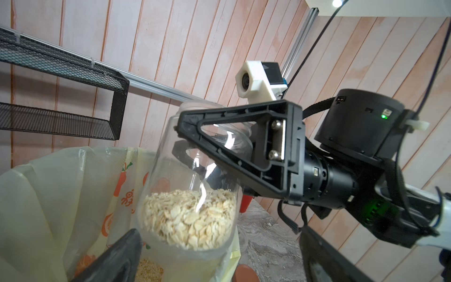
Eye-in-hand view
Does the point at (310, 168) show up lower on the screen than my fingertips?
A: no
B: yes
A
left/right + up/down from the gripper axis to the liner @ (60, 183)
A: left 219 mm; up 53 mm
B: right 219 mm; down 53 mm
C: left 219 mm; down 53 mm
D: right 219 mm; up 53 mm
C
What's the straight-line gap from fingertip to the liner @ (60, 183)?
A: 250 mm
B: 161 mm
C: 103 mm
A
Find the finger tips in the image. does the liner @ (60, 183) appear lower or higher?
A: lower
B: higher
B
